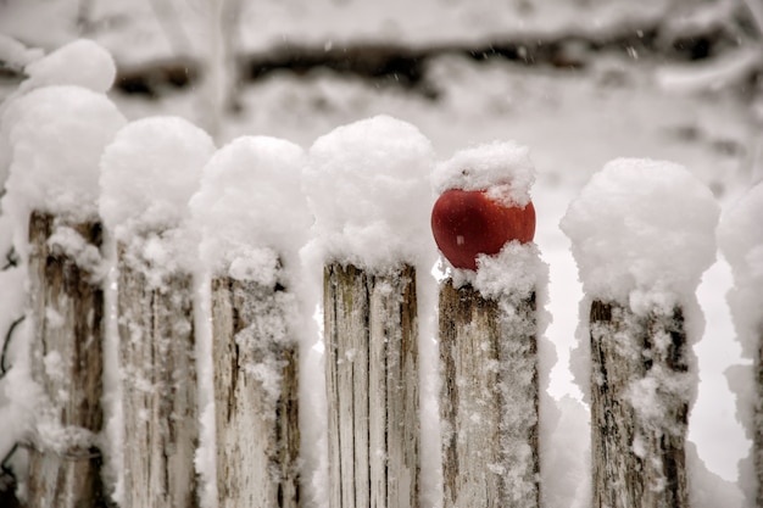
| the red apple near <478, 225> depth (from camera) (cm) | 66.5 |
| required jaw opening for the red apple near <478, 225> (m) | 0.073 |
